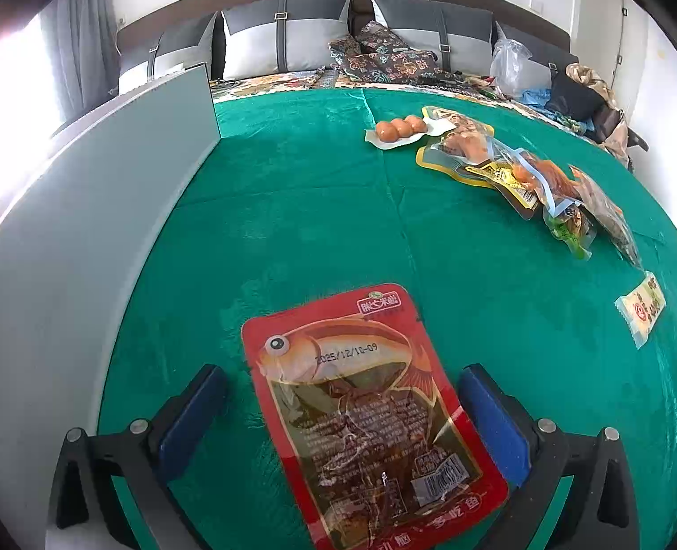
[request] closer one? the surface at (x=251, y=365) / the surface at (x=522, y=312)
Answer in a sentence.
[reply] Of the surface at (x=251, y=365) and the surface at (x=522, y=312), the shallower in depth is the surface at (x=251, y=365).
[request] closer one? the surface at (x=191, y=242) / the surface at (x=505, y=291)
Answer in a sentence.
[reply] Of the surface at (x=191, y=242) and the surface at (x=505, y=291), the shallower in depth is the surface at (x=505, y=291).
[request] closer one? the surface at (x=511, y=195) / the surface at (x=308, y=83)
Answer in a sentence.
[reply] Of the surface at (x=511, y=195) and the surface at (x=308, y=83), the shallower in depth is the surface at (x=511, y=195).
[request] What's the camera depth reading for the surface at (x=275, y=275) (millimetres)? No need to be exact. Answer in a sentence.
[reply] The surface at (x=275, y=275) has a depth from the camera of 145 millimeters.
[request] How far does the surface at (x=191, y=242) sit from the surface at (x=251, y=365) (millimetres)? No need to be exact. Answer in a sentence.
[reply] The surface at (x=251, y=365) and the surface at (x=191, y=242) sit about 105 millimeters from each other.
